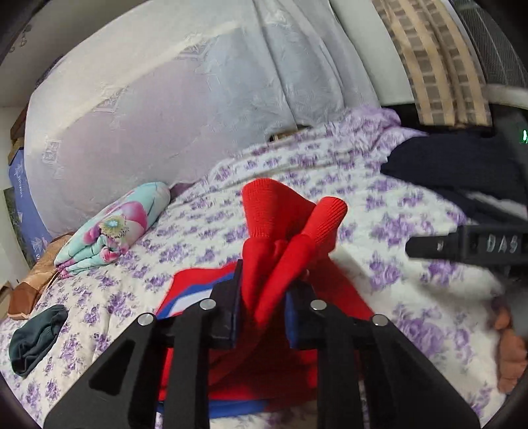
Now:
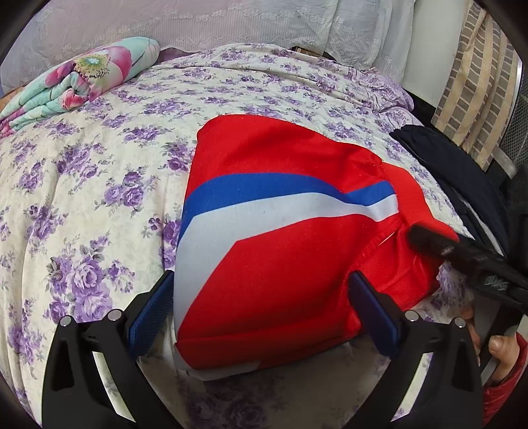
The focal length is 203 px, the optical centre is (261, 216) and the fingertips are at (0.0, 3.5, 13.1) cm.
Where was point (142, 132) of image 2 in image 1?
[156, 281]
